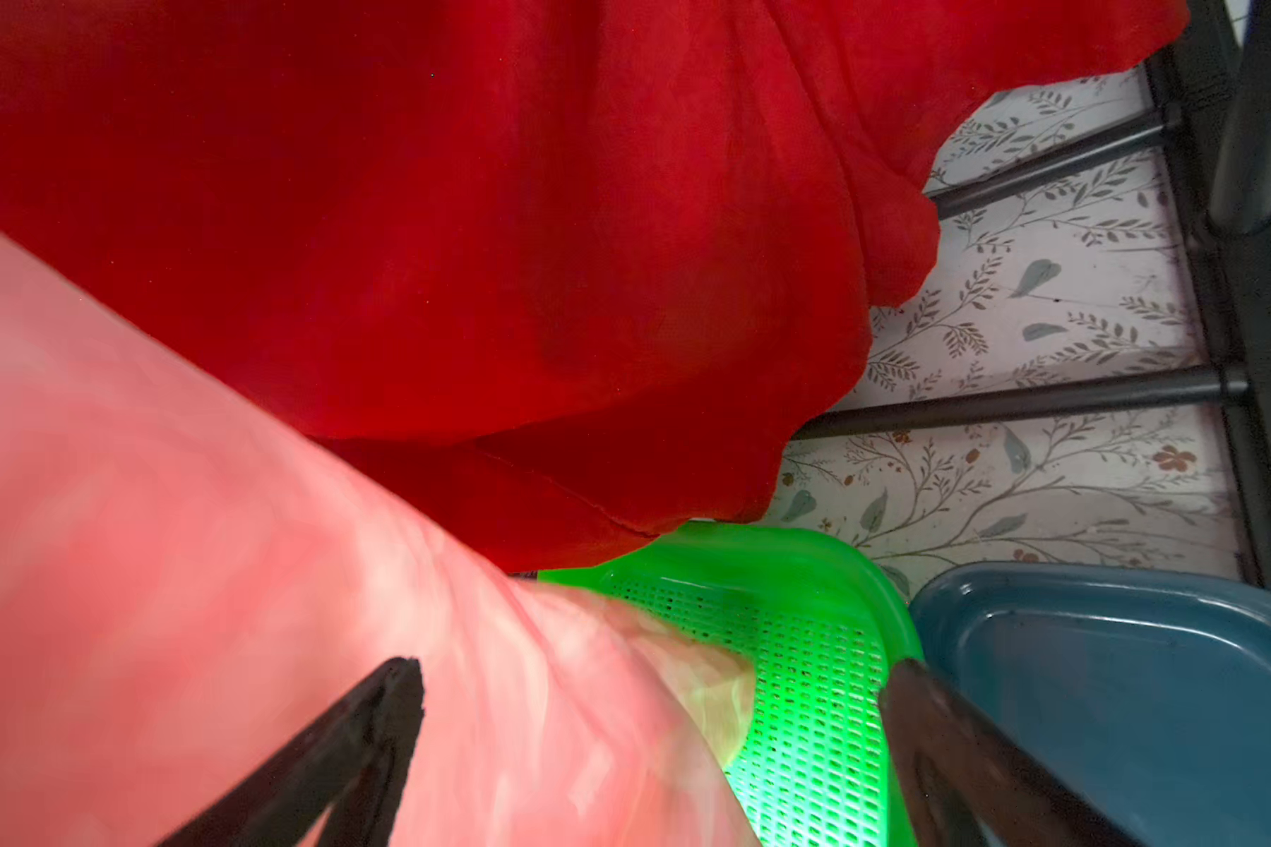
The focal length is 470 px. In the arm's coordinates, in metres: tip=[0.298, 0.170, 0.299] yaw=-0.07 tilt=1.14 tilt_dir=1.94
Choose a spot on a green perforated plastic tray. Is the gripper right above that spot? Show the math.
Green perforated plastic tray: at (806, 661)
Where the gripper would land: (986, 697)
Error right in the picture: about -0.110 m
Error up in the picture: about 0.021 m
Picture right, in the arm's axes = (cos(yaw), sin(yaw)) = (cos(-0.07), sin(-0.07)) = (0.998, -0.070)
Picture up, in the arm's axes = (-sin(yaw), cos(yaw)) = (0.070, 0.998)
Move = error right * picture right + error up * picture up = -0.110 * (0.998, -0.070) + 0.021 * (0.070, 0.998) = (-0.108, 0.029) m
Goal = tip + move = (0.298, 0.170) + (-0.108, 0.029) = (0.190, 0.199) m
Distance to move = sqrt((-0.108)^2 + 0.029^2) = 0.112 m
Lined up (within 0.02 m)? 0.112 >= 0.02, so no
